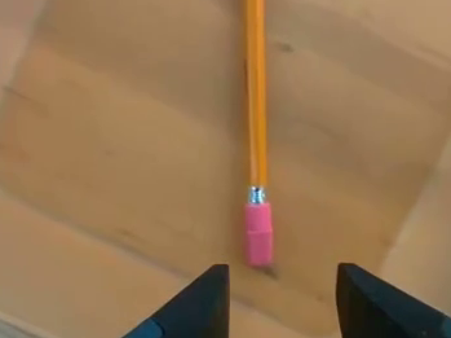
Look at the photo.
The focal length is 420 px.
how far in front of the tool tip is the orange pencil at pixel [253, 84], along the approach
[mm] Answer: 72
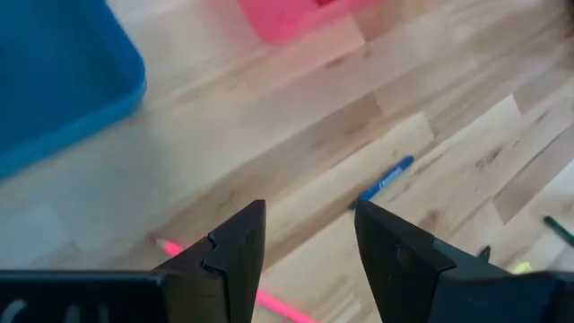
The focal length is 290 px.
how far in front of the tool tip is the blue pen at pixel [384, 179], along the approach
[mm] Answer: 169
